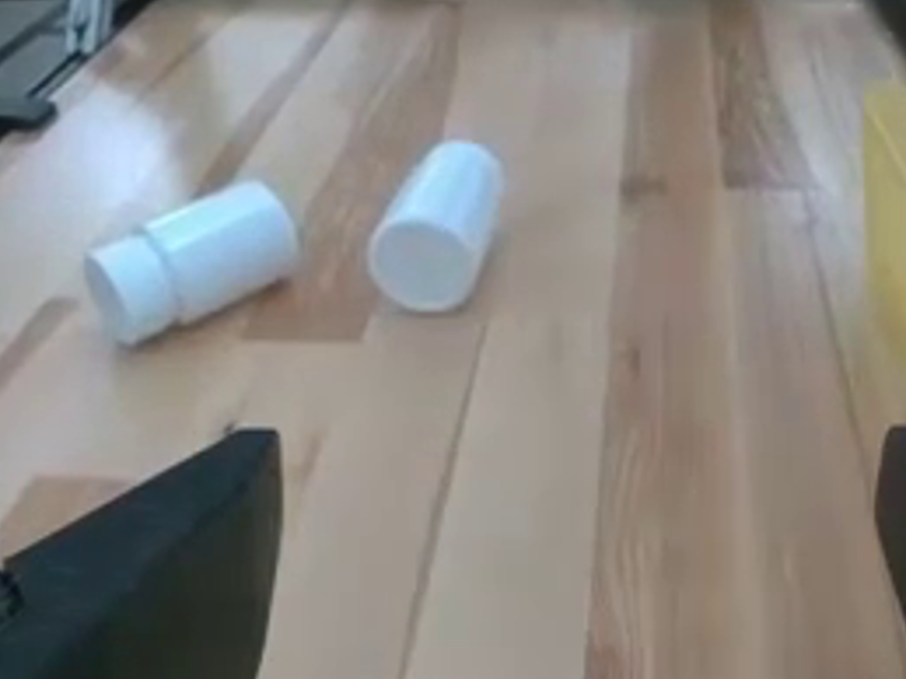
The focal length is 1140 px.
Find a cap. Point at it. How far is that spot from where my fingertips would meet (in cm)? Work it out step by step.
Where the fingertips would meet: pixel (586, 468), depth ~ 10.9 cm
Cap: pixel (127, 271), depth ~ 39.3 cm
Ahead = object depth - fingertip depth = 39.3 - 10.9 = 28.4 cm
Right of the fingertips ~ -13.1 cm
Down from the fingertips ~ -2.0 cm
Straight-line distance = sqrt(ahead**2 + right**2 + down**2) = sqrt(28.4**2 + (-13.1)**2 + (-2.0)**2) = 31.3 cm
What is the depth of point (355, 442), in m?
0.357
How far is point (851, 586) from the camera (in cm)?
29.4
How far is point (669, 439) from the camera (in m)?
0.349
